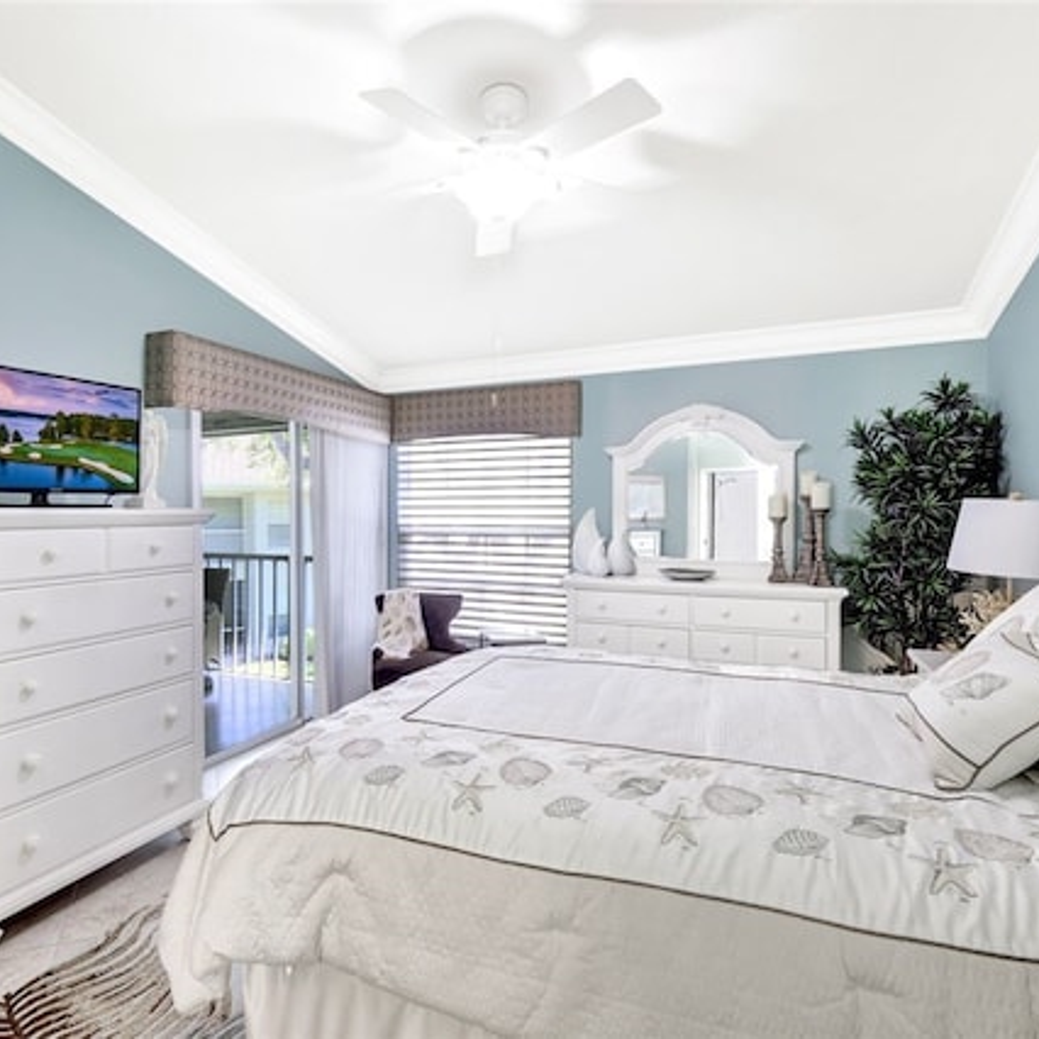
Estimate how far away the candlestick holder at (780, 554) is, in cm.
399.6
